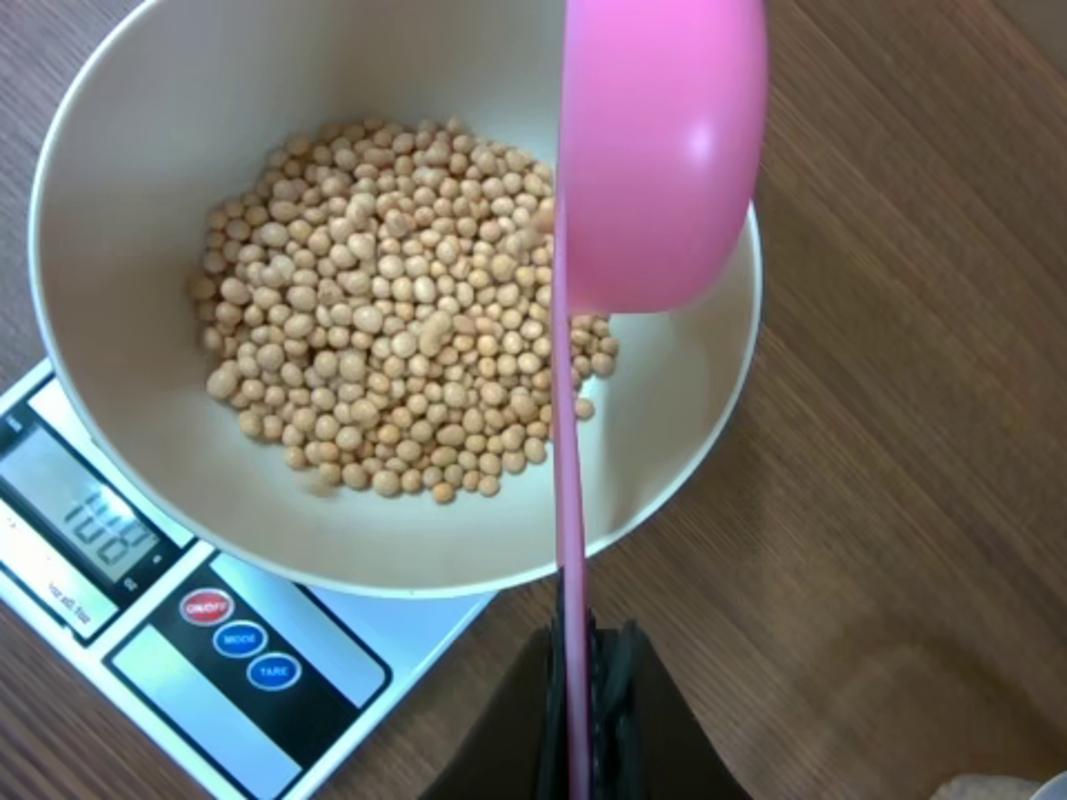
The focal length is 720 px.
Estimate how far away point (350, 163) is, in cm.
21.6
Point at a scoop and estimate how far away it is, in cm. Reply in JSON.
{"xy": [667, 56], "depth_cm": 10.4}
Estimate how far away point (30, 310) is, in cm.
24.0
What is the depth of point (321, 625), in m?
0.22
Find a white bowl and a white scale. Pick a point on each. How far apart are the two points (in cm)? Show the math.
White bowl: pixel (218, 74), depth ≈ 18.7 cm
White scale: pixel (252, 665), depth ≈ 21.9 cm
Gap in the image plane ≈ 16.7 cm
Depth gap = 21.9 - 18.7 = 3.2 cm
Total distance = sqrt(gap in the image plane^2 + depth gap^2) = sqrt(16.7^2 + 3.2^2) = 17.0 cm
